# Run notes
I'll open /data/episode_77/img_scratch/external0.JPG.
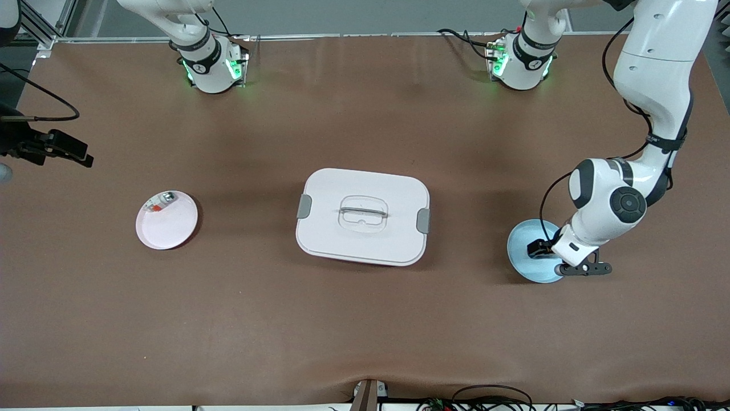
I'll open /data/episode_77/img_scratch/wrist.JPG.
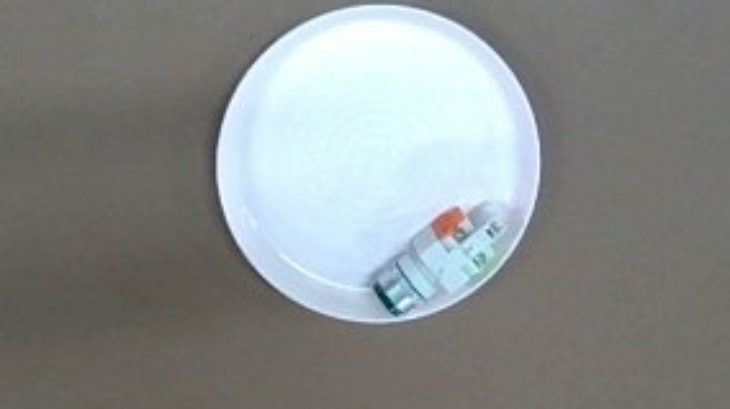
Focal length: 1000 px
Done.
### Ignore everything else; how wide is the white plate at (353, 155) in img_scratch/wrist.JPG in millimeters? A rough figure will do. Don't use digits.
One hundred eighty-five millimetres

